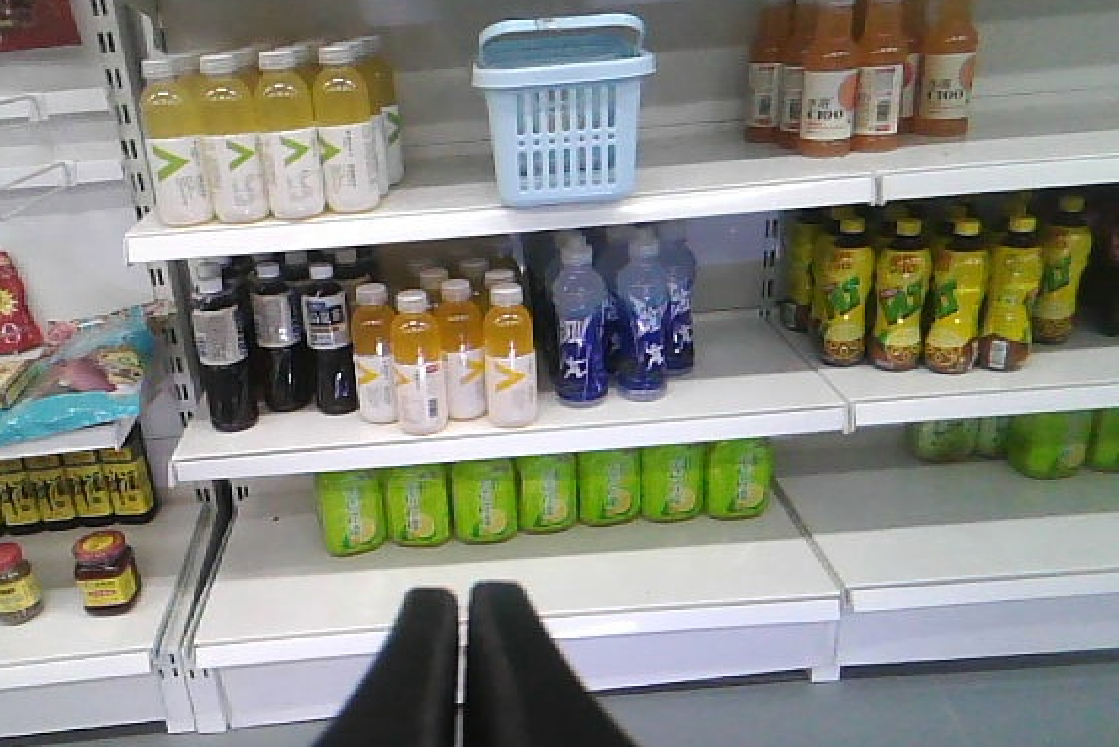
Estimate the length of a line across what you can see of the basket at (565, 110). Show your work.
True size: about 16.7 cm
Edges: (488, 115), (640, 106)
Size in pixels = sqrt((640 - 488)^2 + (115 - 106)^2) = 152 px
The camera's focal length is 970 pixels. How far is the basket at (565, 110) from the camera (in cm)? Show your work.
Depth = focal length * true size / size in pixels = 970 * 16.7 / 152 = 106.6 cm
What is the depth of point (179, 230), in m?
1.154
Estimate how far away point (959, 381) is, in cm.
130.7
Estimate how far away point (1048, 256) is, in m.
1.348
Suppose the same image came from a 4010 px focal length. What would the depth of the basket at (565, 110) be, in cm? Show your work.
Depth = focal length * true size / size in pixels = 4010 * 16.7 / 152 = 440.6 cm
